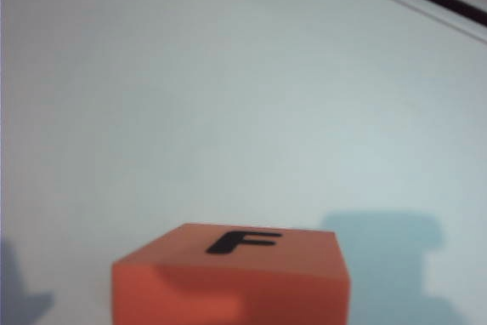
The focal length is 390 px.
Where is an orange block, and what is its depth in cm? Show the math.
Location: (219, 299)
Opposite edges: (113, 310), (347, 310)
Apparent size = 347 - 113 = 234 px
Actual size ≈ 4.7 cm
Distance from the camera = focal length · actual size / apparent size = 390 · 4.7 / 234 = 7.8 cm
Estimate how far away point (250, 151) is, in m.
0.334
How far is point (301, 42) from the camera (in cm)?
36.1
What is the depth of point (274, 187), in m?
0.320
